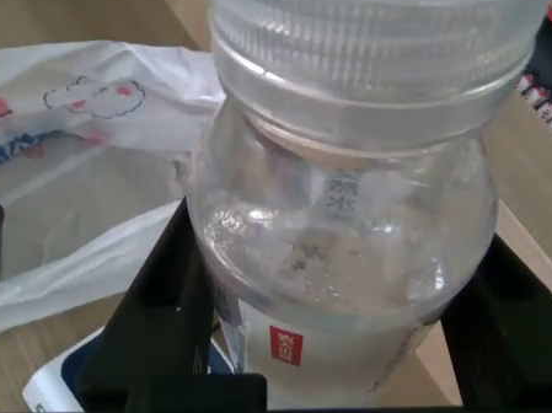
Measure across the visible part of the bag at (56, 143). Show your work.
True size ≈ 21.3 cm
Edges: (56, 44), (56, 312)
Size in pixels = 312 - 44 = 268 px
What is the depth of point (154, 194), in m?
0.392
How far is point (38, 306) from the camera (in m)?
0.281
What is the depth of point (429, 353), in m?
0.382
